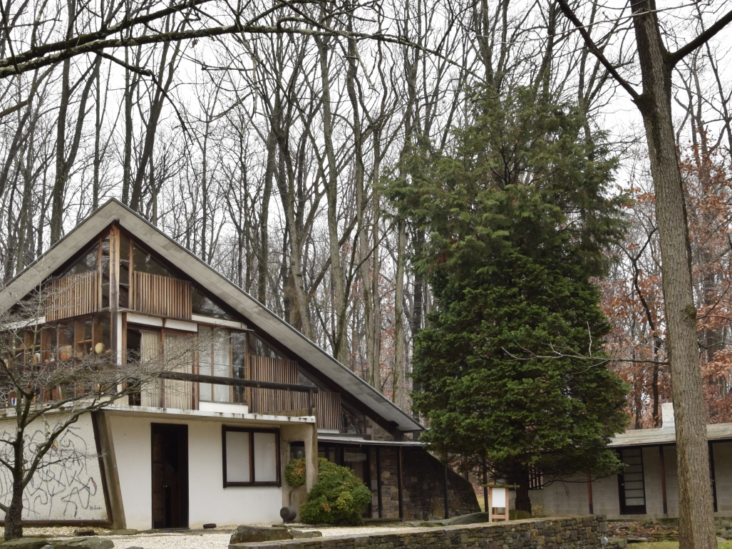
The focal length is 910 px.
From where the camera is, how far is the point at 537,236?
19712mm

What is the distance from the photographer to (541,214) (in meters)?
19.3

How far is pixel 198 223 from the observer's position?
36473mm

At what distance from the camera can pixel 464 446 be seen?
1896 cm

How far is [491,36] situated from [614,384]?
1293cm

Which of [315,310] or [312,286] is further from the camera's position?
[315,310]

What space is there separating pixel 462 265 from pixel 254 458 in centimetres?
646

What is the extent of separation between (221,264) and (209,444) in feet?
71.7

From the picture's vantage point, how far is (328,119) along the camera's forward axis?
28.1 meters

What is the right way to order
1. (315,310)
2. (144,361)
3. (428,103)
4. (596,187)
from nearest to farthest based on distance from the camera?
(144,361) → (596,187) → (428,103) → (315,310)

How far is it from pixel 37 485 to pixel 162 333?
4.04 metres

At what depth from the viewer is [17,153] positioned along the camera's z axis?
1178 inches

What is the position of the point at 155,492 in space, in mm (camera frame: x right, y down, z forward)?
(-4444, 4602, 19048)

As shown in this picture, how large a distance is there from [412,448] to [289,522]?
6352 millimetres

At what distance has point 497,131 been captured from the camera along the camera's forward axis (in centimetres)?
2013

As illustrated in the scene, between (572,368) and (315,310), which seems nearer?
(572,368)

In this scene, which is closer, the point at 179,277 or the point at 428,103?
the point at 179,277

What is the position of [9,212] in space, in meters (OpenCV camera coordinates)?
(-12.52, -2.19, 31.87)

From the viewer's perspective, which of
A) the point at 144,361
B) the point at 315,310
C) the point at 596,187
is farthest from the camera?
the point at 315,310

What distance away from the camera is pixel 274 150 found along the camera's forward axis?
30517 mm

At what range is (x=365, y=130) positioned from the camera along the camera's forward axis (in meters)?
28.9

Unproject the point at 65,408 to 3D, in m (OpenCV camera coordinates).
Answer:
(-5.55, 2.47, 16.69)

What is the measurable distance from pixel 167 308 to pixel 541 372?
804 centimetres
